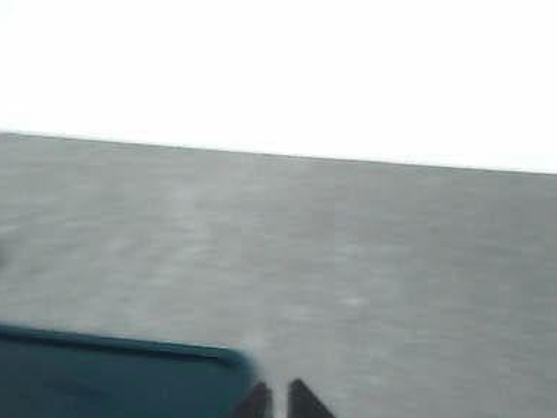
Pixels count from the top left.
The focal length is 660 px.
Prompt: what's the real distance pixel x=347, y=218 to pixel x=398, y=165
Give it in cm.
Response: 14.0cm

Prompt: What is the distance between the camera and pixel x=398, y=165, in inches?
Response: 28.9in

